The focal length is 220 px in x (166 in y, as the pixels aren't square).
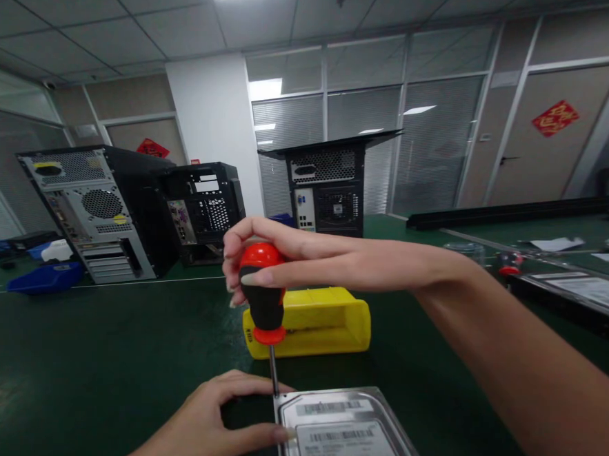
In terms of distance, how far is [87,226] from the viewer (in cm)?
41.2

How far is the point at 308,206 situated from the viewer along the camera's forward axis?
55.5cm

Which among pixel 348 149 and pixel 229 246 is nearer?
pixel 229 246

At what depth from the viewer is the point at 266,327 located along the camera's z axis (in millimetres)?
153

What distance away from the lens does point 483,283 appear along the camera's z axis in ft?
0.432

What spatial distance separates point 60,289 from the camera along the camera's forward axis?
423 mm

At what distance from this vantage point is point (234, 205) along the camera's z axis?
534 millimetres

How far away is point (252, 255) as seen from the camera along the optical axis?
0.135 m

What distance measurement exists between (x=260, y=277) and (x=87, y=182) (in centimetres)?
53.7

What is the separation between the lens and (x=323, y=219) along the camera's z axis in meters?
0.561

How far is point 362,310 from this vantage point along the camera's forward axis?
0.882 feet

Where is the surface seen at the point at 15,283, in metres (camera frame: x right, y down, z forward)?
(-0.741, 0.190, 0.402)

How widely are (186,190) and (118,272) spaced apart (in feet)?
1.322

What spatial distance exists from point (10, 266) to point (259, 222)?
4.113ft

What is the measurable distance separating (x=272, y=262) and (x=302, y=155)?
445 mm

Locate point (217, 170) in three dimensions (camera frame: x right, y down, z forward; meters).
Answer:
(-0.199, -0.180, 0.475)

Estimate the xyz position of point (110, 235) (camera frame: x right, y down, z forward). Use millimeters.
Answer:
(-462, 22, 432)

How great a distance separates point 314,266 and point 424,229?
86.4cm

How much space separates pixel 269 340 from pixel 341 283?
10.5cm
